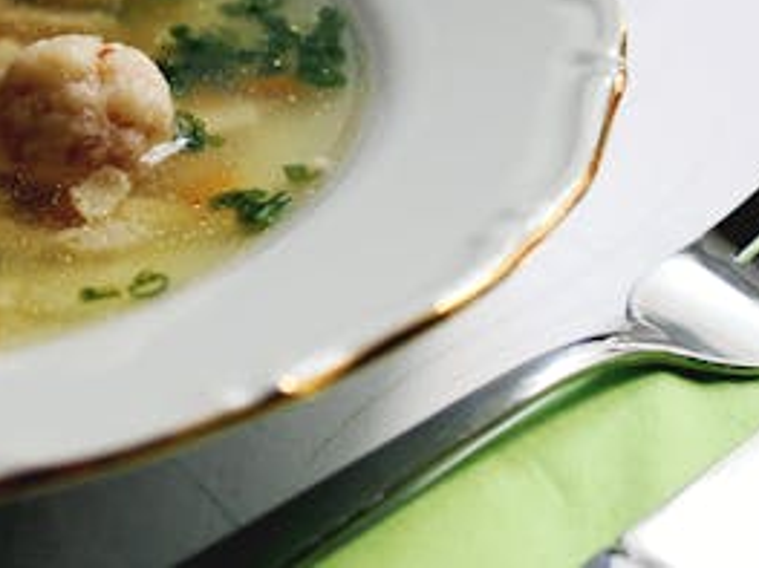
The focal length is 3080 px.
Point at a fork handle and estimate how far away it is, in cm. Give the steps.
Position in the image: (411, 456)
Edge pixels: (186, 566), (630, 330)
Span in pixels = √((630 − 186)² + (566 − 330)²) = 503 px
Physical span ≈ 6.5 cm
Distance = focal length × physical span / span in pixels = 3080 × 6.5 / 503 = 39.8 cm
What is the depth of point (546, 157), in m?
0.420
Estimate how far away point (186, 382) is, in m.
0.383
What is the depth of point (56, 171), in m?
0.439
